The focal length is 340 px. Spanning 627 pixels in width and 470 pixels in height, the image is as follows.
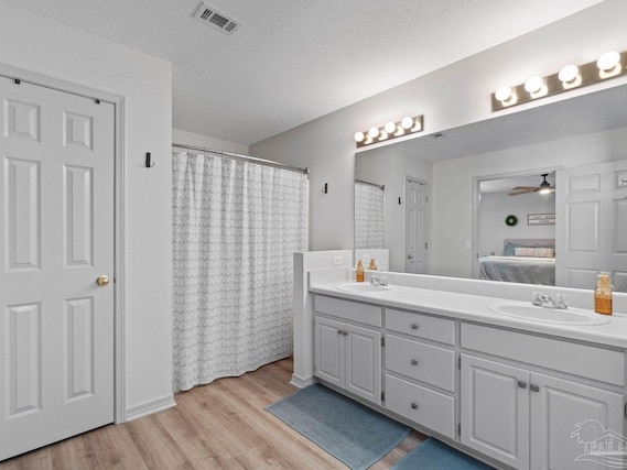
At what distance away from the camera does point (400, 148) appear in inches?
108

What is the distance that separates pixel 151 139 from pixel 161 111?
217 millimetres

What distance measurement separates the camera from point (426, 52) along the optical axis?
2.30 meters

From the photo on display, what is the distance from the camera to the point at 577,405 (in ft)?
4.94

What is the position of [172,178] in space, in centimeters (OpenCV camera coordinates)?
(-108, -43, 253)

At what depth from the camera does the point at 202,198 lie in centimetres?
274

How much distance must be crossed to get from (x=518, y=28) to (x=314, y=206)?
211 centimetres

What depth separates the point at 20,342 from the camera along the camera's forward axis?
5.95 feet

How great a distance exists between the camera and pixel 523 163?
2.12 m

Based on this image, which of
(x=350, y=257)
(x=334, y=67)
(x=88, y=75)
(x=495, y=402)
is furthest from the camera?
(x=350, y=257)

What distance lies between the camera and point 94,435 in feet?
6.59

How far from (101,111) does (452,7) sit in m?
2.16

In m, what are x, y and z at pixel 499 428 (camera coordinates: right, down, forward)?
(0.92, 0.96, 1.71)

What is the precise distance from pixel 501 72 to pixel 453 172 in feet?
2.23

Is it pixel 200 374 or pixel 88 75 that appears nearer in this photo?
pixel 88 75

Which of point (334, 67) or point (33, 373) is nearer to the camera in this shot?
point (33, 373)

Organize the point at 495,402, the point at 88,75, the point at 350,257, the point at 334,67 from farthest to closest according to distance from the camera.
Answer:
the point at 350,257 > the point at 334,67 > the point at 88,75 > the point at 495,402

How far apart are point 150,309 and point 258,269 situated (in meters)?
1.04

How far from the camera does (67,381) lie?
1960 millimetres

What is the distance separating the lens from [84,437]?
198 cm

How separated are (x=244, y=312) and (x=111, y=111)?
6.02ft

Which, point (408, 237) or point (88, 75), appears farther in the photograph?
point (408, 237)

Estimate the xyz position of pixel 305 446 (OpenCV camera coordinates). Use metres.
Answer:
(-0.05, 1.23, 1.97)
